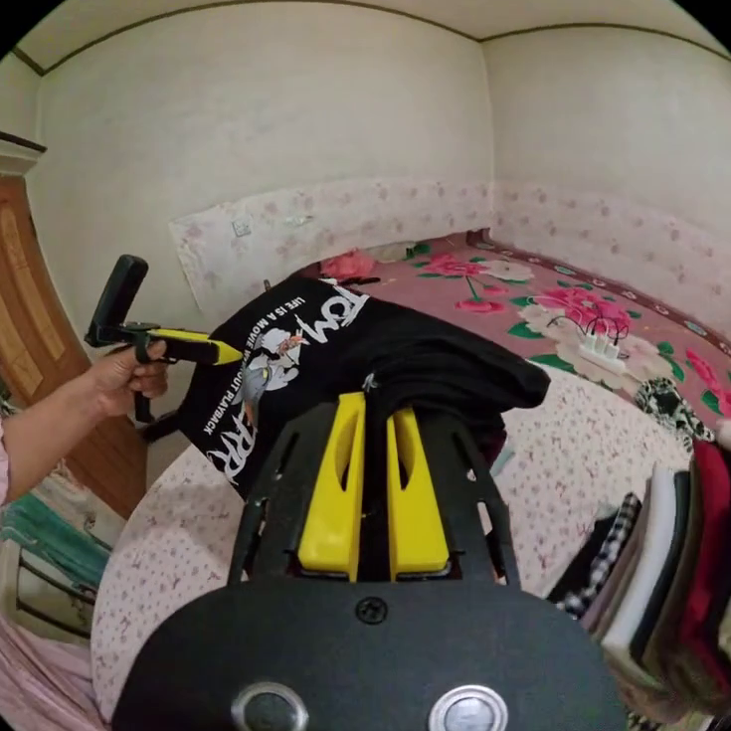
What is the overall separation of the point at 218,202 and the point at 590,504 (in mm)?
2128

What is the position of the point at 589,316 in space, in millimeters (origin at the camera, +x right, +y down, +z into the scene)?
(1210, -295, 1213)

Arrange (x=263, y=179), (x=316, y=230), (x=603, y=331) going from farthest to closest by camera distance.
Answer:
(x=316, y=230) → (x=263, y=179) → (x=603, y=331)

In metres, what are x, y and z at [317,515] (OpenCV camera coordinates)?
(-0.013, 0.038, 0.064)

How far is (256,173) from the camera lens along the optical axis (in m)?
1.456

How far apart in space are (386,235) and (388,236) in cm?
2.1

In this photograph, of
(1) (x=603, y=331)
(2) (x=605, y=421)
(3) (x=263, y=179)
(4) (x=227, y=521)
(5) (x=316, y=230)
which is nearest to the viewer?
(4) (x=227, y=521)

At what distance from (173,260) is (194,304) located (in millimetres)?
324

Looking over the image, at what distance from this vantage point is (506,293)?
1491mm

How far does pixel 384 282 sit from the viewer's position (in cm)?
171.2

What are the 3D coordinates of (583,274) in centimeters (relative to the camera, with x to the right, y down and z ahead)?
(183.2, -82.2, 187.0)

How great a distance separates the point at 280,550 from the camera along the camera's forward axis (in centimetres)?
5.6

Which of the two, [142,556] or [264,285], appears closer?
[142,556]

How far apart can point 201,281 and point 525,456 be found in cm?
190.4

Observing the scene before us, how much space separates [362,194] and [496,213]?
5.046 feet

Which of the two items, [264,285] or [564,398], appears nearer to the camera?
[564,398]

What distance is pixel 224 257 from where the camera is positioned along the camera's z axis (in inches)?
62.60

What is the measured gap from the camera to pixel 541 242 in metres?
2.199

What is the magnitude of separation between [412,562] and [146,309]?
80.11 inches

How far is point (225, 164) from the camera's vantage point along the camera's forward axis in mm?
1341

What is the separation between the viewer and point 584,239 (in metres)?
1.837

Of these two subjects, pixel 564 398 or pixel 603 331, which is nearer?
pixel 564 398

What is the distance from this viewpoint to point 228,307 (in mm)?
1729
